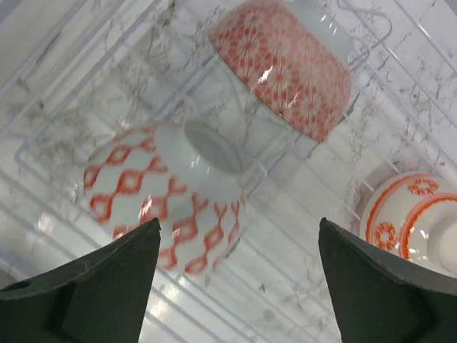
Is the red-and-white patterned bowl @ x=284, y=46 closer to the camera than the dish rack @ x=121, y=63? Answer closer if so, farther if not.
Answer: closer
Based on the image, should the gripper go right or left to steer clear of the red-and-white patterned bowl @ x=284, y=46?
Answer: left
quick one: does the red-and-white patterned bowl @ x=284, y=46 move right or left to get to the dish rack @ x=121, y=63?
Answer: left
